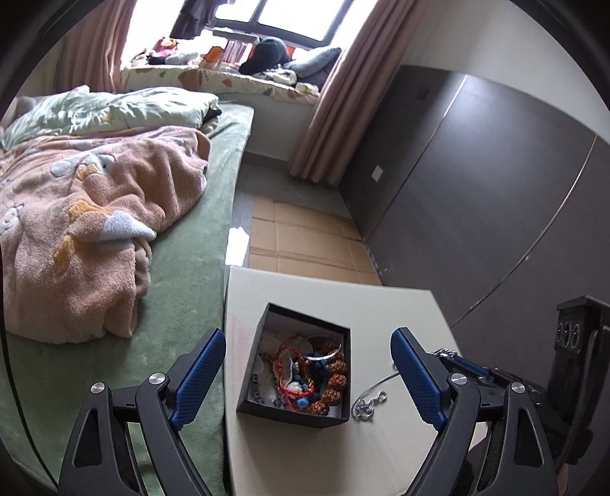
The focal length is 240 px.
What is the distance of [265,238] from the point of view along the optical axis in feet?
3.634

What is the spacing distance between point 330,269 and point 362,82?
1205mm

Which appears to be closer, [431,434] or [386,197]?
[431,434]

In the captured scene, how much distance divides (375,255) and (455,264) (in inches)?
21.34

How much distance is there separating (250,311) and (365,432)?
21.9cm

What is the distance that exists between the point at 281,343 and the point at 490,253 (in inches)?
30.38

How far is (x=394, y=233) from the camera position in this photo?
1149 mm

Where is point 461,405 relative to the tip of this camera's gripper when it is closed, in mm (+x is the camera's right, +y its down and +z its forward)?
(51, 11, -76)

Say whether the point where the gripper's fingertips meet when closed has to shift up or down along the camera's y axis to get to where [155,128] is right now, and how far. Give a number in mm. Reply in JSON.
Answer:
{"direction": "up", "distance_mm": 431}

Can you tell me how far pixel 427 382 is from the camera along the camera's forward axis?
0.235 ft

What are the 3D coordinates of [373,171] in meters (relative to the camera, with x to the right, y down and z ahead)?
(0.428, -0.603, 1.389)

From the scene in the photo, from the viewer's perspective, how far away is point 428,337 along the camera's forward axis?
39.0 centimetres

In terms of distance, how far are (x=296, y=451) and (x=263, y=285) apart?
0.230 m

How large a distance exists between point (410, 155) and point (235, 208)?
38.77 inches

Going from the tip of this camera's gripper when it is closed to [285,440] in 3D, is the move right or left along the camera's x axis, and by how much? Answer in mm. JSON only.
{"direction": "left", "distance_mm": 22}

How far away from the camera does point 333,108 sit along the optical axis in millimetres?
1261

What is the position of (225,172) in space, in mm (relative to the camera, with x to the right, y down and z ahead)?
(-210, -239, 545)

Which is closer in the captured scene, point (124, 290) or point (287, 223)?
point (124, 290)

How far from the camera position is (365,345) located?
1.092 feet

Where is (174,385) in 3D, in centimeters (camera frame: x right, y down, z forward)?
(-4.7, 4.3, 6.6)

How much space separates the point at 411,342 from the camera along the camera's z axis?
0.312 ft

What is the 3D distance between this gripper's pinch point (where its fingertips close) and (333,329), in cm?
14.7

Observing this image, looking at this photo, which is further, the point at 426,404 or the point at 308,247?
the point at 308,247

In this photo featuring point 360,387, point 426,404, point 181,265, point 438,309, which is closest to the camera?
point 426,404

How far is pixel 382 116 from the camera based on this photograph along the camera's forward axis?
1319mm

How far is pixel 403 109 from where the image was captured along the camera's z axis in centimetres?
112.1

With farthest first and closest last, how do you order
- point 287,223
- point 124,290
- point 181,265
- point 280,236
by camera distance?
1. point 287,223
2. point 280,236
3. point 181,265
4. point 124,290
